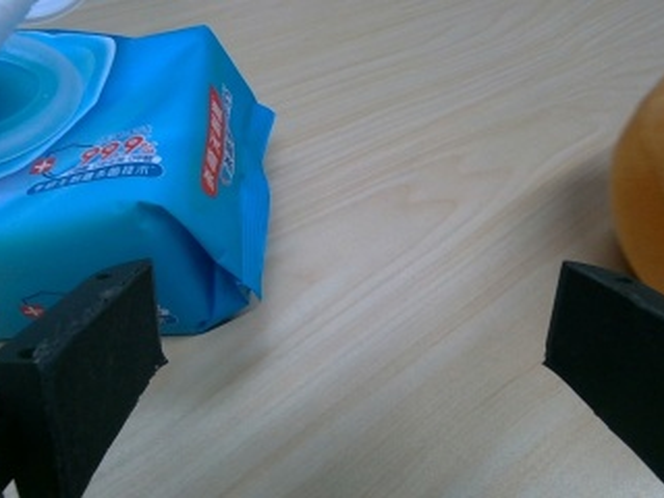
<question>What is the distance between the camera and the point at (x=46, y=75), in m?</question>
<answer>0.154 m</answer>
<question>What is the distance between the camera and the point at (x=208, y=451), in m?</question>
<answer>0.136 m</answer>
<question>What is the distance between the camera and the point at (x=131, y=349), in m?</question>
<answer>0.082 m</answer>
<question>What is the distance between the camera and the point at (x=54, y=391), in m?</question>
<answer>0.059 m</answer>
